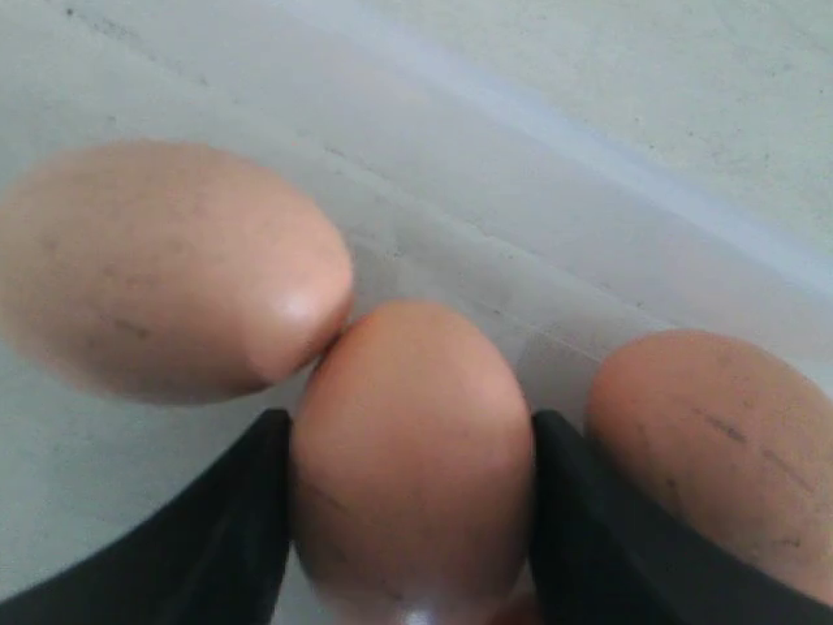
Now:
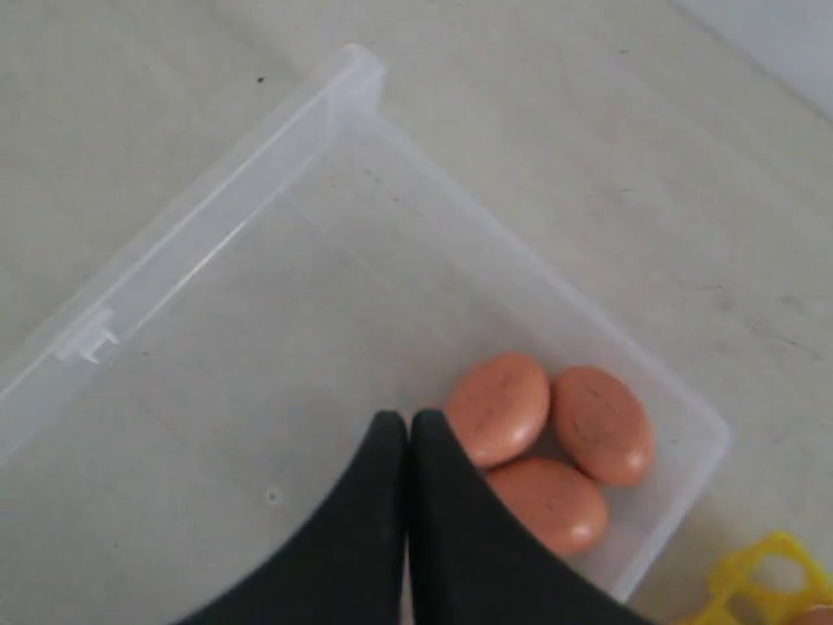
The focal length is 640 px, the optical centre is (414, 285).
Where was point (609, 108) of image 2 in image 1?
out of view
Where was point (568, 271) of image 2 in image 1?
[559, 93]
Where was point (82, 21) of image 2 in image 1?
out of view
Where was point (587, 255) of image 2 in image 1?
[595, 42]
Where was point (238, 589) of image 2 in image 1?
on the gripper
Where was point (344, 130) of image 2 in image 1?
out of view
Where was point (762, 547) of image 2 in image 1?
out of view
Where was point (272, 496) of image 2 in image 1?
out of view
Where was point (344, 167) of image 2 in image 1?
out of view
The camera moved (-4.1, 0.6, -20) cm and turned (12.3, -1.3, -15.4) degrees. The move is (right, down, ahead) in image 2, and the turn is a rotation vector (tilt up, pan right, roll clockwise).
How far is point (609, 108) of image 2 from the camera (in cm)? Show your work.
Match in image 1: out of view, so can't triangulate
Estimated depth ≈ 38.1 cm
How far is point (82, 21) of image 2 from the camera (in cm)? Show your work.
Match in image 1: out of view, so can't triangulate
Estimated depth ≈ 34.9 cm
